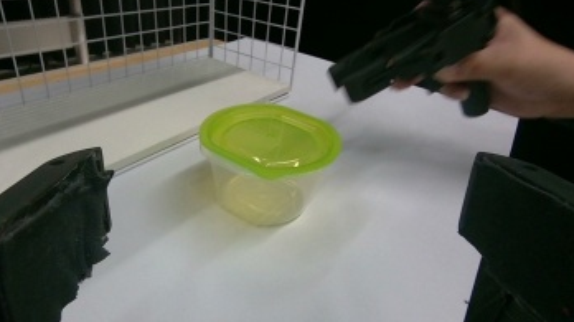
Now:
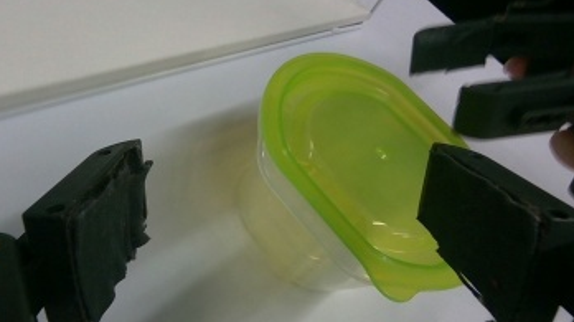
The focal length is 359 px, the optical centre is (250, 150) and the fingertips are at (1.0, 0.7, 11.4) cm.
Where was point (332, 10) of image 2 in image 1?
[264, 92]
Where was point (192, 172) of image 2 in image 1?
[183, 194]
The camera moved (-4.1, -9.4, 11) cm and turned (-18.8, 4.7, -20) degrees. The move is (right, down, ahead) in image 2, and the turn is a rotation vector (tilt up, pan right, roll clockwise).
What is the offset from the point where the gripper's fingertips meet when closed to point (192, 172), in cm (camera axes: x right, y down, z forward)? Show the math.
In image 1: (183, 194)
Lens distortion: small
Without the rotation = (183, 194) rotated by (18.8, -4.7, 20) degrees = (160, 45)
Shift in y = 45 - 172 = -127 px
Pixels from centre = 45 - 150 = -105 px
Depth = (focal length · move down - pixels from centre · move ahead) / shift = (359 · (-9.4) - (-105) · 11) / (-127) = (-3374.6 - (-1155)) / (-127) = -2219.6 / (-127) = 17.5 cm
Right of the camera = (x - centre x) · depth / focal length = (192 - 250) · 17.5 / 359 = -2.8 cm
Down from the camera = (y - centre y) · depth / focal length = (172 - 150) · 17.5 / 359 = 1.1 cm
Offset = (right, down, depth) - fingertips = (-2.8, 1.1, 17.5) - (1.0, 0.7, 11.4) = (-3.8, 0.4, 6.1) cm
Between the fingers? no
